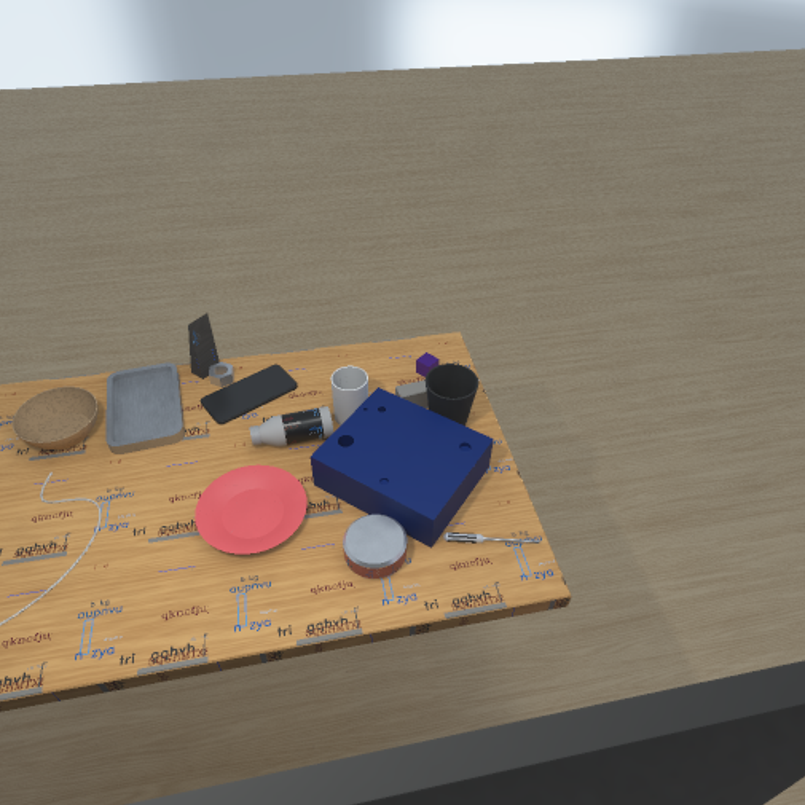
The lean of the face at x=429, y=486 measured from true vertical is 90°.
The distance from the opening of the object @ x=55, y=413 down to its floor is 3.8 cm.
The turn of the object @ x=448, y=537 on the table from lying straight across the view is 3°.
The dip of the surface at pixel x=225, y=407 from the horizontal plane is 0°.
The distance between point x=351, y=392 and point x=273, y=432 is 13.2 cm.
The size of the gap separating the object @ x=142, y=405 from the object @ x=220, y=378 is 5.0 cm.
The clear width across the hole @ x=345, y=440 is 2.4 cm.
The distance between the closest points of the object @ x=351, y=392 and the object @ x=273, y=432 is 1.1 cm.
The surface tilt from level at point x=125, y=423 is 0°.
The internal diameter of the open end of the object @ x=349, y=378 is 5.3 cm.
